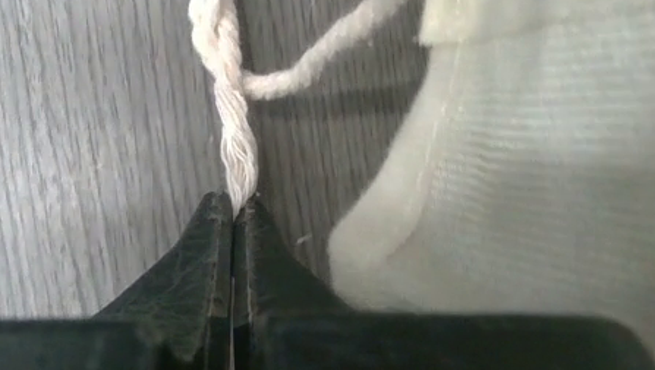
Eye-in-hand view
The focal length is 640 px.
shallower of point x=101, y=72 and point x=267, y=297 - point x=267, y=297
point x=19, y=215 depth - 141 millimetres
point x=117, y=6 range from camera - 141 millimetres
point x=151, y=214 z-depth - 147 millimetres
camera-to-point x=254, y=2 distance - 148 millimetres
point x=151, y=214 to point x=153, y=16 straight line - 47 millimetres
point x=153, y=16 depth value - 143 millimetres
